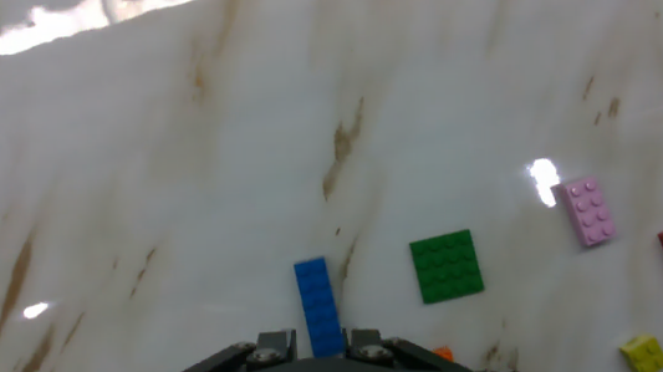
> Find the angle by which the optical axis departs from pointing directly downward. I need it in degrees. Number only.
2
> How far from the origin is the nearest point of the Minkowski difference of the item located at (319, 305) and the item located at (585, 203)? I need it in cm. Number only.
12.5
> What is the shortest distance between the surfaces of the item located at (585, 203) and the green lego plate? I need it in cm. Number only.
5.0
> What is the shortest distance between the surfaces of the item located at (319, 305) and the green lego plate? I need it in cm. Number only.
4.4
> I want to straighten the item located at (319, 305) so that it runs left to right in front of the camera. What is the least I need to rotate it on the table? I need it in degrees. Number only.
77
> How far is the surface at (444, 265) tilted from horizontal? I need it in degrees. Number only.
1
